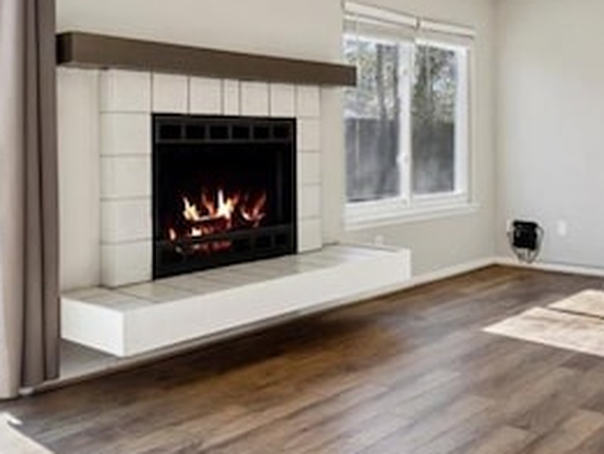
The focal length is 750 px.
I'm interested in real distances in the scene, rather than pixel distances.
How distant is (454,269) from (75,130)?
11.1 feet

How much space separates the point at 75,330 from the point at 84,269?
1.20ft

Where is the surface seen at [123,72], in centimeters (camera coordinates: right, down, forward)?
(-89, -81, 410)

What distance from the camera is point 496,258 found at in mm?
6713

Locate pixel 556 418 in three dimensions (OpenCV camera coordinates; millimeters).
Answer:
(1089, 819, 3140)

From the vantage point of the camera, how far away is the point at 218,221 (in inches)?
183

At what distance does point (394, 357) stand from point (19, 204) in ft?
6.43

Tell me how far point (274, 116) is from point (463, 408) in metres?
2.28

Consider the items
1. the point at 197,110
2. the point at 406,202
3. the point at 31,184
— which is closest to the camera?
the point at 31,184

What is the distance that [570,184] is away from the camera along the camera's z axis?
6.10 metres

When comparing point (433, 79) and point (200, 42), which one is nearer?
point (200, 42)

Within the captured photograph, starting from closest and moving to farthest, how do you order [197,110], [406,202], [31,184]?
[31,184]
[197,110]
[406,202]

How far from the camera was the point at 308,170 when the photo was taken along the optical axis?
5.01 meters

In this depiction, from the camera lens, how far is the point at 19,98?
3647 mm

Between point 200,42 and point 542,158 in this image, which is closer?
point 200,42

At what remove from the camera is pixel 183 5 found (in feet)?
14.4

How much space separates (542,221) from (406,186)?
4.45ft

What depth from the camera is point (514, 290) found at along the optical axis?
559 cm

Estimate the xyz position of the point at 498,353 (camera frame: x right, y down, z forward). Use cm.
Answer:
(109, 70, 408)

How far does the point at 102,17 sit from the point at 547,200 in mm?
3930

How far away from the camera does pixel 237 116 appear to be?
463 cm

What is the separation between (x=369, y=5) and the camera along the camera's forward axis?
211 inches

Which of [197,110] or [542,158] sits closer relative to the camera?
[197,110]
